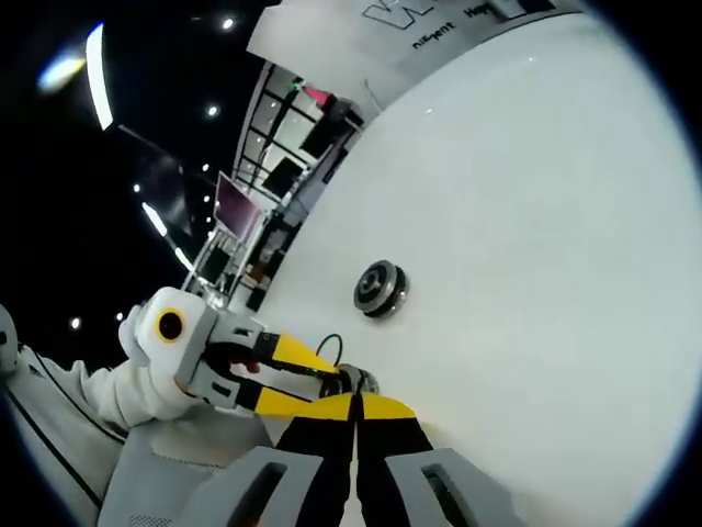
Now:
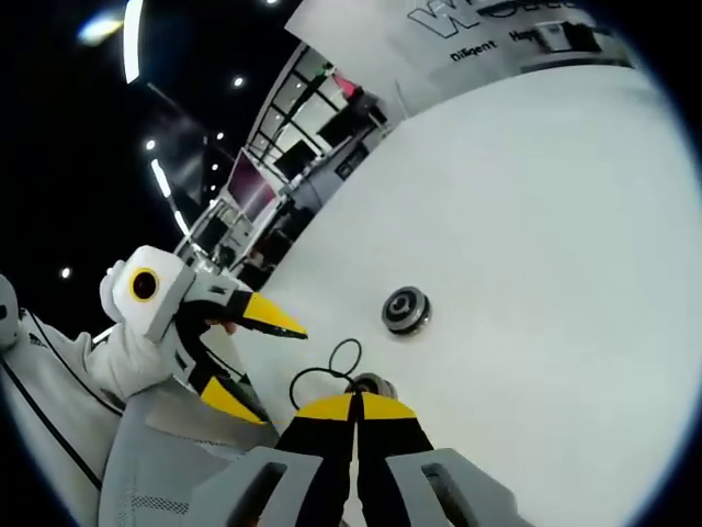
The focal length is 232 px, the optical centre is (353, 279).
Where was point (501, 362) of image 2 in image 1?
[495, 326]
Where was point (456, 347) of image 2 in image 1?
[438, 318]
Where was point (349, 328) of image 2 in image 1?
[330, 323]
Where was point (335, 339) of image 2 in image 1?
[318, 339]
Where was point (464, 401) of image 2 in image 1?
[454, 383]
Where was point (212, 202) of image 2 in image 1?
[210, 234]
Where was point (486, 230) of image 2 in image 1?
[456, 186]
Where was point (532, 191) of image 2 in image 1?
[499, 135]
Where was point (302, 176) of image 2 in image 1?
[291, 192]
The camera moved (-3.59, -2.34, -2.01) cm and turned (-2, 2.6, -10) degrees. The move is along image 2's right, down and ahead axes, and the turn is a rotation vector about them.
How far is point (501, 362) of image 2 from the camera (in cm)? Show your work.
Match in image 1: (495, 326)
Lens distortion: too large to triangulate
Depth ≈ 12.2 cm
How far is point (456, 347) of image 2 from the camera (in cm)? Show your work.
Match in image 1: (438, 318)
Lens distortion: too large to triangulate
Depth ≈ 15.4 cm
